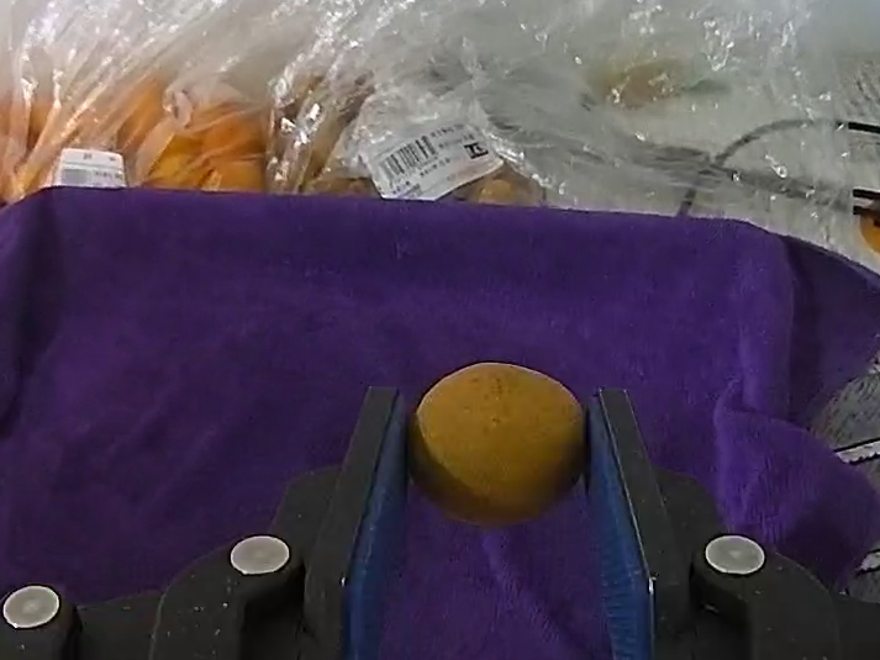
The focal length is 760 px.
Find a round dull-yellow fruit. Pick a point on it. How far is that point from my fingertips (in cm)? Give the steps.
Where the fingertips would meet: pixel (502, 427), depth: about 12.9 cm
Round dull-yellow fruit: pixel (498, 438), depth: about 10.8 cm
Forward = object depth - fingertip depth = 10.8 - 12.9 = -2.1 cm
Right of the fingertips: about -0.1 cm
Down from the fingertips: about -0.4 cm
Straight-line distance = sqrt(forward^2 + right^2 + down^2) = sqrt((-2.1)^2 + (-0.1)^2 + (-0.4)^2) = 2.1 cm
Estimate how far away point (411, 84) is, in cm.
32.6
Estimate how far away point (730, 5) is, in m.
0.32
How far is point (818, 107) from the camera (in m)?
0.33
